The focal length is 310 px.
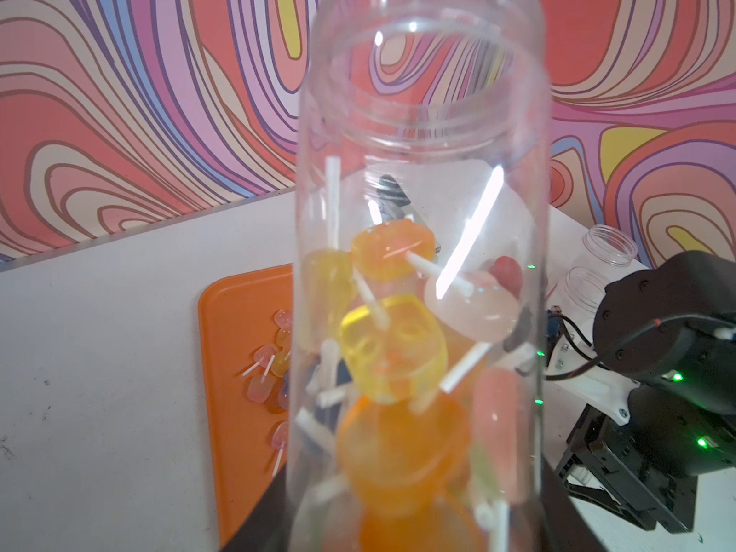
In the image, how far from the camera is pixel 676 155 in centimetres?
48.6

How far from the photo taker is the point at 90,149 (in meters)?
0.39

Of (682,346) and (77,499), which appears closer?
(682,346)

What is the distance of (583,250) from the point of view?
0.41 m

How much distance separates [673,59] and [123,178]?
0.83 meters

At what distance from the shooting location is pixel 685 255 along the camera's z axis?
0.484ft

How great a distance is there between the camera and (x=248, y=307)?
37.2 cm

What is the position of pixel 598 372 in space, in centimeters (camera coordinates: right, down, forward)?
(17.6, 6.9, 22.3)

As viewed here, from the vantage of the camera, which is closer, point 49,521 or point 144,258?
point 49,521

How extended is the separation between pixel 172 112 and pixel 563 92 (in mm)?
687

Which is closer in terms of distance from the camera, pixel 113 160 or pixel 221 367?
pixel 221 367

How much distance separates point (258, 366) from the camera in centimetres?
32.5

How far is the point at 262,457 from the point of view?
0.27 m

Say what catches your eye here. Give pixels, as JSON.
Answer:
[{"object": "jar", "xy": [421, 143]}]

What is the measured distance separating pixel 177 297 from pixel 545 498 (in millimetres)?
404

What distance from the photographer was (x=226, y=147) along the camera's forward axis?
1.569ft

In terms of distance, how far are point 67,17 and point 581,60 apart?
0.75 m

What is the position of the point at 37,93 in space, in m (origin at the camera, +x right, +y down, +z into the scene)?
(-0.337, -0.175, 0.341)
